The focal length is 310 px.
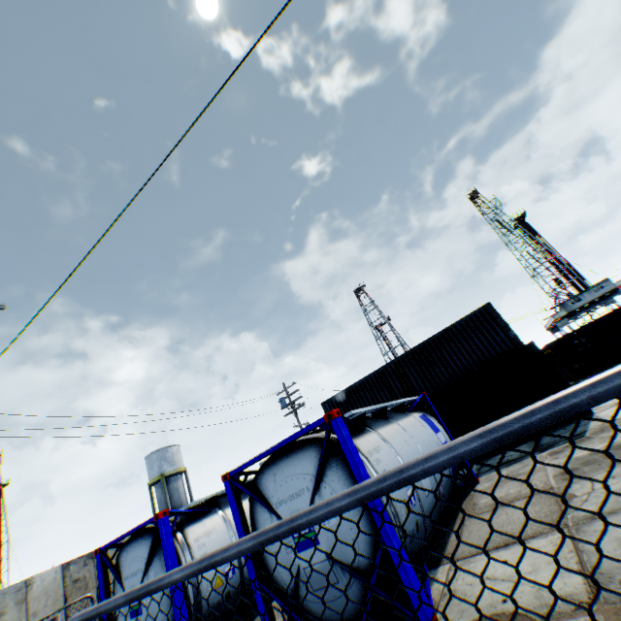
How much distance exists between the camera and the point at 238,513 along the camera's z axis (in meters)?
5.95

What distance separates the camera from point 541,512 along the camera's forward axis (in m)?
5.70

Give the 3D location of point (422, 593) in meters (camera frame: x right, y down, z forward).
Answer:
(1.53, 3.85, 4.23)

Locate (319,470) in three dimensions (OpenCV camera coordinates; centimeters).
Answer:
(15, 268, 522)

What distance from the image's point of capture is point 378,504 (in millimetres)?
4676

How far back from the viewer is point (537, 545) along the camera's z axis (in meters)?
4.76

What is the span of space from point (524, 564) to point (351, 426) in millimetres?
3133

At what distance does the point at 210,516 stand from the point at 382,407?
5.40m

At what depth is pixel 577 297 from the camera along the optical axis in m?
47.4

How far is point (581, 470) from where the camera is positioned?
6676 millimetres

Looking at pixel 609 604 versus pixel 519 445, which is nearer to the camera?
pixel 609 604

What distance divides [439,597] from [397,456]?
2109 mm

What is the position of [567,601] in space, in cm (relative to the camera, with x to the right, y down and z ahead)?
(69, 78, 83)

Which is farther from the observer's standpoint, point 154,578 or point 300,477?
point 300,477

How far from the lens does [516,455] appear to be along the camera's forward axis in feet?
34.2

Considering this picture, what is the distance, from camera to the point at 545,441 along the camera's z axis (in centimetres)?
1041

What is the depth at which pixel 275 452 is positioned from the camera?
603 centimetres

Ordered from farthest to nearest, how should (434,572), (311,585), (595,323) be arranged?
(595,323)
(434,572)
(311,585)

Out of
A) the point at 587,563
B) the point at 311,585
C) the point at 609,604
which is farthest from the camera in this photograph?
the point at 311,585

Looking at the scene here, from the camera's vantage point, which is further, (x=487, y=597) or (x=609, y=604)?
(x=487, y=597)

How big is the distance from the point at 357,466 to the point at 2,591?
16.9 meters

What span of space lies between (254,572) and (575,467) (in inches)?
284

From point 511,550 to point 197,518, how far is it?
23.0ft
